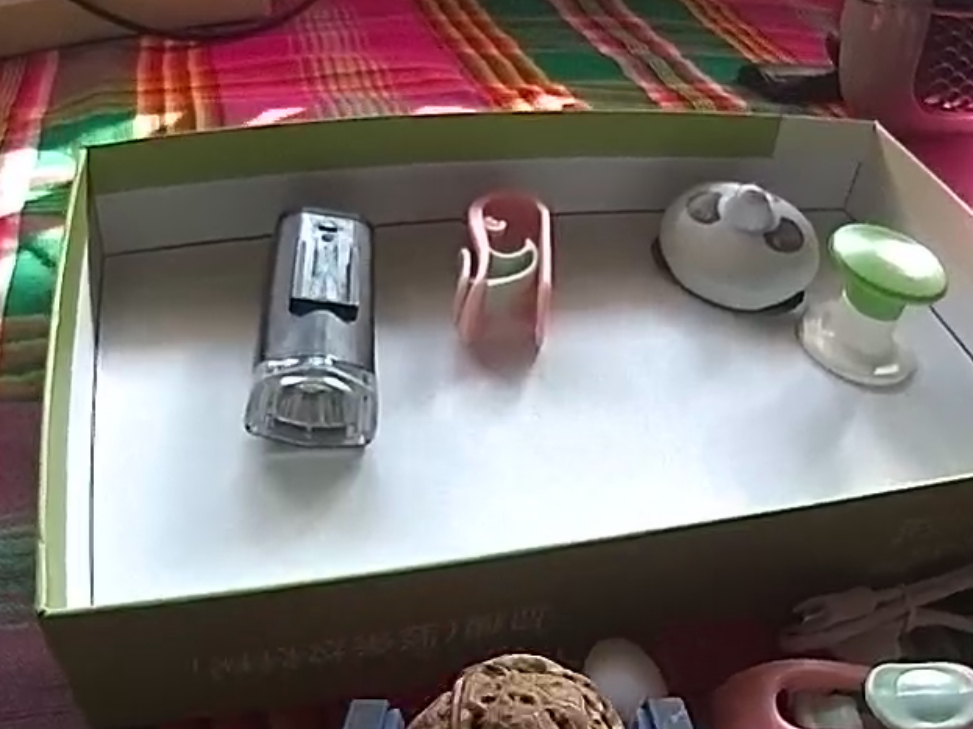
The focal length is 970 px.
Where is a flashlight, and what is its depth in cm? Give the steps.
Pixel: (319, 330)
Opposite edges: (261, 323), (374, 338)
Span in the image = √((374 - 261)² + (338 - 323)²) = 114 px
Physical span ≈ 2.5 cm
Depth = focal length · physical span / span in the image = 970 · 2.5 / 114 = 21.3 cm
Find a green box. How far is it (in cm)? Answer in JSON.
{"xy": [358, 642], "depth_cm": 15.1}
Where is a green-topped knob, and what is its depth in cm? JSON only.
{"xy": [873, 306], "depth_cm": 23.4}
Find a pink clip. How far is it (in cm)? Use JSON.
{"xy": [506, 275], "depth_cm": 23.6}
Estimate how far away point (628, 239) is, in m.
0.273
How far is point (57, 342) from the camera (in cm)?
16.8
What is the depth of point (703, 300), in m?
0.257
